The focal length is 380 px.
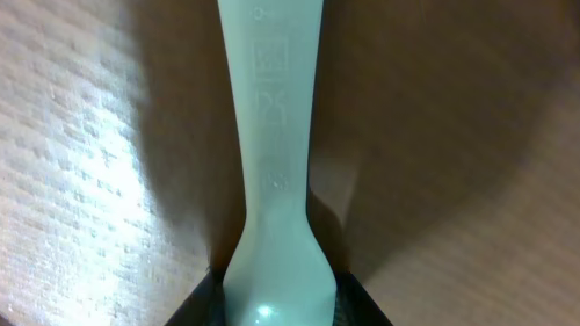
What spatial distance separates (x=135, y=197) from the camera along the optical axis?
8.1 cm

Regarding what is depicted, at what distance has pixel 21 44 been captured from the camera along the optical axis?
6.3cm

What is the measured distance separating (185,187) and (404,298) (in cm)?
6.5

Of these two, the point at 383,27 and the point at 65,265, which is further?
the point at 65,265

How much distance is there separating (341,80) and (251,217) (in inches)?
1.33

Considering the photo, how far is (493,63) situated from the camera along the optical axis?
71 mm

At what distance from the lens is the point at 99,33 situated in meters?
0.06

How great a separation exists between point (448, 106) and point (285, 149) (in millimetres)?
33

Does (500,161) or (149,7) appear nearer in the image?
(149,7)

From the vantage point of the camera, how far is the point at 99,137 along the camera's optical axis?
73mm

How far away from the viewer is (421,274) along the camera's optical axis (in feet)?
0.32

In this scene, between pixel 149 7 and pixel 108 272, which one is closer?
pixel 149 7

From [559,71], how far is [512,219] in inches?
1.38

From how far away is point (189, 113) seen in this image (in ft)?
0.24

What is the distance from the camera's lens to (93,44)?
0.210ft

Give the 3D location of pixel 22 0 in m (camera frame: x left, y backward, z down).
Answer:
(0.045, -0.060, -0.027)

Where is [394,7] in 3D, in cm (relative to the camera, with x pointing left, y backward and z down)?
(-1.8, -6.5, -2.7)

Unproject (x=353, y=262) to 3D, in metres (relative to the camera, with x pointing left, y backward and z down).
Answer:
(-0.015, -0.094, 0.025)

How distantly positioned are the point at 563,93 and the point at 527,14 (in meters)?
0.02

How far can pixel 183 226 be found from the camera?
8.5cm

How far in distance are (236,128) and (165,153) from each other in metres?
0.02
